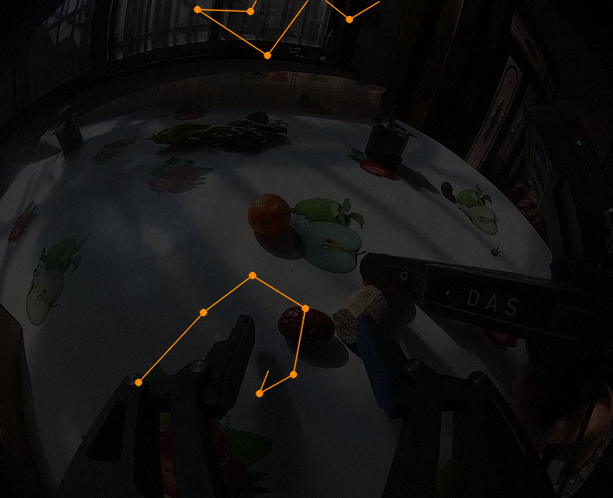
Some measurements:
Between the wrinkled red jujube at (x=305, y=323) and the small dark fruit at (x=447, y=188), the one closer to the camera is the wrinkled red jujube.
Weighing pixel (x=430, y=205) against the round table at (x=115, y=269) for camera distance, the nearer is the round table at (x=115, y=269).
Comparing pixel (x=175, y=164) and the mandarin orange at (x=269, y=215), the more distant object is pixel (x=175, y=164).
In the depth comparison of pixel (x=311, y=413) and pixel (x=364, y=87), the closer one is pixel (x=311, y=413).
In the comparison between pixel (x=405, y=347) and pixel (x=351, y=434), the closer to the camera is pixel (x=351, y=434).
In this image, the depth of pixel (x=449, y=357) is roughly fourteen centimetres.
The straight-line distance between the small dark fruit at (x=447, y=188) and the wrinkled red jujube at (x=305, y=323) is thirty-one centimetres.
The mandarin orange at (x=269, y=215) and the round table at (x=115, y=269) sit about thirteen centimetres from each other.
